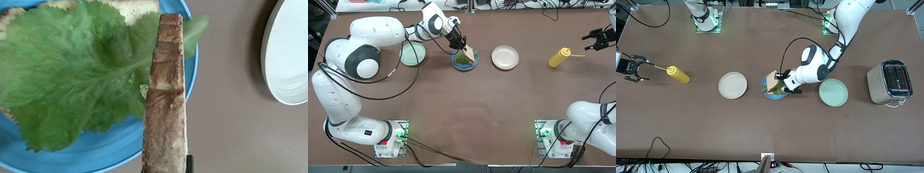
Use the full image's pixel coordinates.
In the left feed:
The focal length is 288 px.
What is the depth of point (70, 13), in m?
0.214
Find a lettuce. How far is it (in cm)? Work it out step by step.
Position in the image: (70, 69)
Edges: (76, 8), (76, 138)
Size in pixels = 138 - 8 = 130 px
Actual size ~ 10.2 cm
Depth = focal length * actual size / size in pixels = 288 * 10.2 / 130 = 22.6 cm
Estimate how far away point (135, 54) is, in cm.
24.5
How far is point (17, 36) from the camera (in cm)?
20.2
